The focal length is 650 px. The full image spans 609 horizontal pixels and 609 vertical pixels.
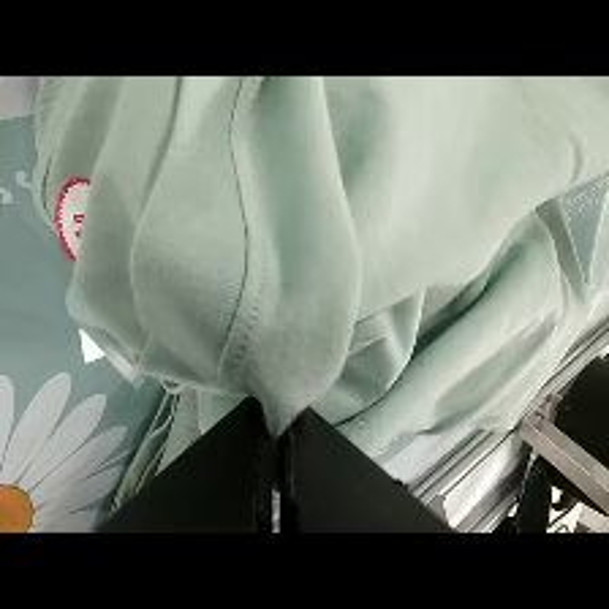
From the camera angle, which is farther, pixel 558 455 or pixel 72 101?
pixel 558 455

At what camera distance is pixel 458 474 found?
510 mm

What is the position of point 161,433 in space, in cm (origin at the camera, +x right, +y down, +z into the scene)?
(-4.9, 4.8, 26.5)

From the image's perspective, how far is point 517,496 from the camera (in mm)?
667

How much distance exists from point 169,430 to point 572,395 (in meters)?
0.468

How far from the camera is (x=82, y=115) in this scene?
6.73 inches

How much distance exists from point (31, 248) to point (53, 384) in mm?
50

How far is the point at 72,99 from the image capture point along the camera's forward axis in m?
0.171

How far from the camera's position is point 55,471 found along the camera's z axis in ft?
0.777

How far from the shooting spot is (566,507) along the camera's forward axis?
683 mm

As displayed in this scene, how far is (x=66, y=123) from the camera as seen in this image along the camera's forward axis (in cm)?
17.3

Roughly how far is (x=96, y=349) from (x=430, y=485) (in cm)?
33.8

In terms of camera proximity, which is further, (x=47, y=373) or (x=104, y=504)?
(x=104, y=504)

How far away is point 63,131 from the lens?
0.572 feet

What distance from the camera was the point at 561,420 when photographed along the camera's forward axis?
60.5 cm

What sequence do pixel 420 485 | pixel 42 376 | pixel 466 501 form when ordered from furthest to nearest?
pixel 466 501, pixel 420 485, pixel 42 376

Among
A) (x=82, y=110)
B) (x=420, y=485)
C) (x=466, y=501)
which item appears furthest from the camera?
(x=466, y=501)

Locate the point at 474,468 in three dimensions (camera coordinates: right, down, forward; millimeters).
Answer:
(154, 125, 528)

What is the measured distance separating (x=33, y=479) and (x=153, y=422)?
0.050 meters

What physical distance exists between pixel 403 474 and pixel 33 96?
35.7 centimetres

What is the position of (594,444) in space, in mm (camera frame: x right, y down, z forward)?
(273, 114, 574)

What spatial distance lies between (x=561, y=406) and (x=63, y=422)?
50.4cm

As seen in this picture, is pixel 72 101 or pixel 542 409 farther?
pixel 542 409
